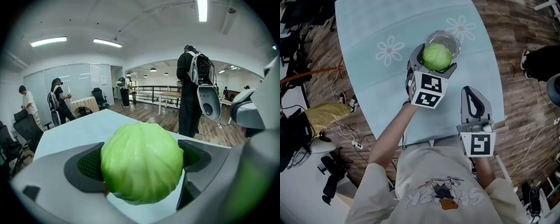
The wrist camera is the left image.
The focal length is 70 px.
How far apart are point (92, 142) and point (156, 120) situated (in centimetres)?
180.0

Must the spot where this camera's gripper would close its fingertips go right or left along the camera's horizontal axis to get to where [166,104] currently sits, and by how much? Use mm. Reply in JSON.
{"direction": "right", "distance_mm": 1181}

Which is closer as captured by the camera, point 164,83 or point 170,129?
point 170,129

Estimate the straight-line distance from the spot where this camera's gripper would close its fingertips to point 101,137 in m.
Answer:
0.33

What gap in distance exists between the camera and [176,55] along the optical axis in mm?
1914

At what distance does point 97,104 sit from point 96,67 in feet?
5.72

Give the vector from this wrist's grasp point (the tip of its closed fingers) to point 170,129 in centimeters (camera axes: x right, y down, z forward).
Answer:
(70.6, 39.4, 136.8)

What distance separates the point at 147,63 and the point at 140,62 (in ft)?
1.34

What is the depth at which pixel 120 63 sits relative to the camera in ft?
10.51

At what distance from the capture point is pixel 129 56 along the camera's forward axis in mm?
3023

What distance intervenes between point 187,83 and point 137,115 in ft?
5.84

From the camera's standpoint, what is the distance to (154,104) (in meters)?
3.36

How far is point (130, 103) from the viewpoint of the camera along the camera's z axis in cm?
373.1

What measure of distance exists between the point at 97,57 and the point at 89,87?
1.49 meters

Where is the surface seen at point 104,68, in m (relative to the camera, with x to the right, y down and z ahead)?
(-1.768, -2.083, 2.655)

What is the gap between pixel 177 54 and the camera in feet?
6.16

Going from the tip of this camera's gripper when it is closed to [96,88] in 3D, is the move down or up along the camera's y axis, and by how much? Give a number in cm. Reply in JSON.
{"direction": "up", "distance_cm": 108.1}

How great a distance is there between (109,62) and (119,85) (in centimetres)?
155.6

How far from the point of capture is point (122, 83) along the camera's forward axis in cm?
252.7

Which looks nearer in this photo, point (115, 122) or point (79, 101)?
point (115, 122)

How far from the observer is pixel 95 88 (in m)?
2.50

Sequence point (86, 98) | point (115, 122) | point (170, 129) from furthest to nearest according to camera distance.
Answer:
point (86, 98), point (170, 129), point (115, 122)

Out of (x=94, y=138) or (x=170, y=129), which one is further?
(x=170, y=129)

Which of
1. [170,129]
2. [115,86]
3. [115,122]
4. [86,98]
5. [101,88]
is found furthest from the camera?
[115,86]

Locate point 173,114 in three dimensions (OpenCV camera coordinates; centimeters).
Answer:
(119.4, 11.8, 222.6)

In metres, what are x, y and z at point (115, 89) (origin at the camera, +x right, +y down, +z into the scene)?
(-1.738, -1.514, 4.327)

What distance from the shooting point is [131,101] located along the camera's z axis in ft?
12.90
